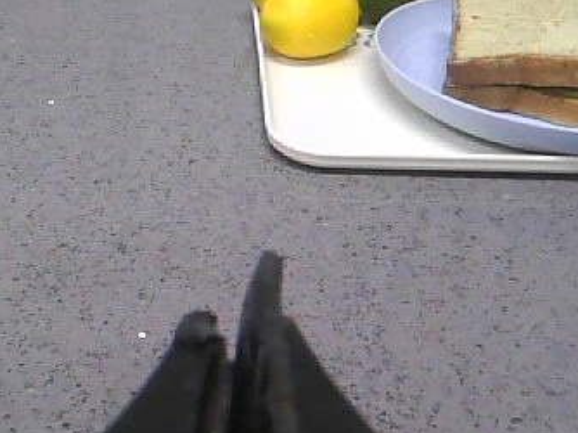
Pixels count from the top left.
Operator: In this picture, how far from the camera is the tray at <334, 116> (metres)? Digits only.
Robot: 0.538
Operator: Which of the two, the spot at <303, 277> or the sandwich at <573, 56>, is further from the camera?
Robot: sandwich at <573, 56>
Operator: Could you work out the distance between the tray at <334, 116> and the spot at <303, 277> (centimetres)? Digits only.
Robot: 16.6
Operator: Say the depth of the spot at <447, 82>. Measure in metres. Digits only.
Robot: 0.525
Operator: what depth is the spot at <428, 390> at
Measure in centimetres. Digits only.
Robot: 35.0
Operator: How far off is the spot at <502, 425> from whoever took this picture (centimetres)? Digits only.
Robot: 33.9
